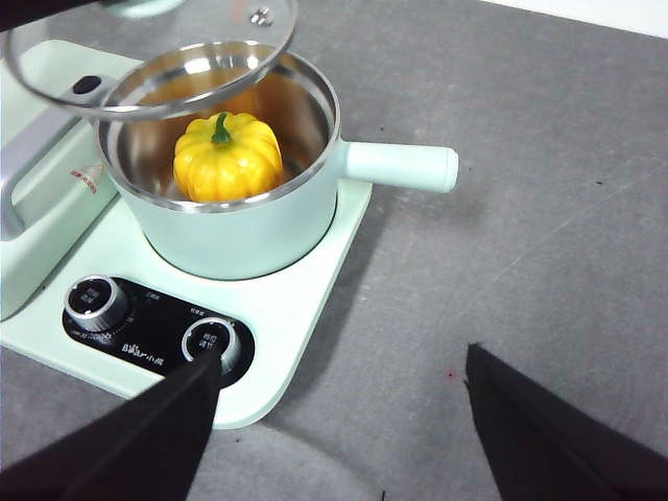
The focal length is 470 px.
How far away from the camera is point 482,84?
55.2cm

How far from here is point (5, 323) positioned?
31.4 cm

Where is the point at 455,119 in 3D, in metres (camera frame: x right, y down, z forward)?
(0.124, -0.142, 0.518)

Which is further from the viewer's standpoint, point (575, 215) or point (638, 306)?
point (575, 215)

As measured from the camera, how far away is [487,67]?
569mm

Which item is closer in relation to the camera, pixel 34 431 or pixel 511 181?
pixel 34 431

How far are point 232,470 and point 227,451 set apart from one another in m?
0.013

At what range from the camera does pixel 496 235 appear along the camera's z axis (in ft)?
1.420

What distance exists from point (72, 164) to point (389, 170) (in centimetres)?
23.1

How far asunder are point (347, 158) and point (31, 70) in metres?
0.306

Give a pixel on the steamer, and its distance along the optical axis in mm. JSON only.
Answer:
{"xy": [241, 235], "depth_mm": 293}

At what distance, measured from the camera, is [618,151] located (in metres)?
0.494

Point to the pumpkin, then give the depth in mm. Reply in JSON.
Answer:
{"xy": [228, 157], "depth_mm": 336}

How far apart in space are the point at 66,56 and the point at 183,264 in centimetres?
25.0

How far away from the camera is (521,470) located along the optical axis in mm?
91

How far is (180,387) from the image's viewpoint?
3.85 inches

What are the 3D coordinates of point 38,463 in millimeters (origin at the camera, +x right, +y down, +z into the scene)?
(-47, 33, 72)

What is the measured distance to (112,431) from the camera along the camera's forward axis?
3.20 inches

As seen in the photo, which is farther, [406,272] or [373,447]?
[406,272]
